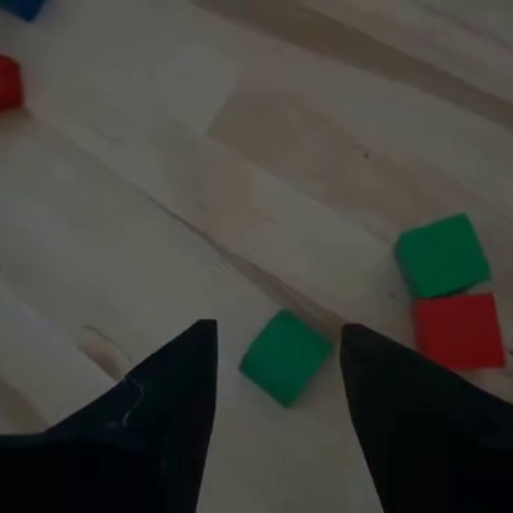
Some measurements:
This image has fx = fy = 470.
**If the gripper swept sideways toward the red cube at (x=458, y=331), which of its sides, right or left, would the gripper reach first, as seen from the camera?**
Left

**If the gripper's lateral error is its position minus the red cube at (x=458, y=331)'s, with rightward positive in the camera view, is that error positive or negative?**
Negative

